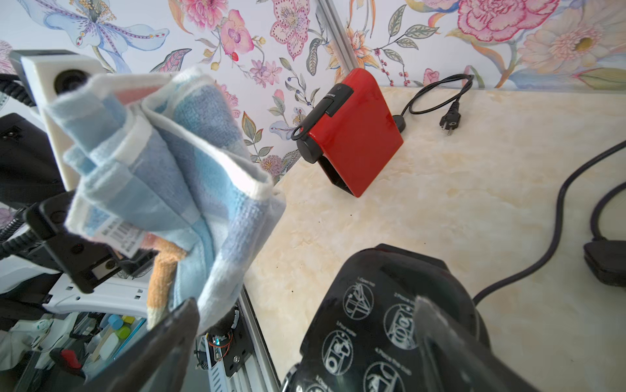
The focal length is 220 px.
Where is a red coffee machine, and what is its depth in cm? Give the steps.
Location: (355, 136)
Edges: (320, 101), (387, 162)
Size in pixels = sqrt((387 - 320)**2 + (162 - 101)**2) = 91 px
Actual size ~ 21.2 cm
Distance = focal length * actual size / size in pixels = 220 * 21.2 / 91 = 51.3 cm
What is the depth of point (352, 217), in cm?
50.1
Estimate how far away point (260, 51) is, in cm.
66.0
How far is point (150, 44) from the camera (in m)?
0.534
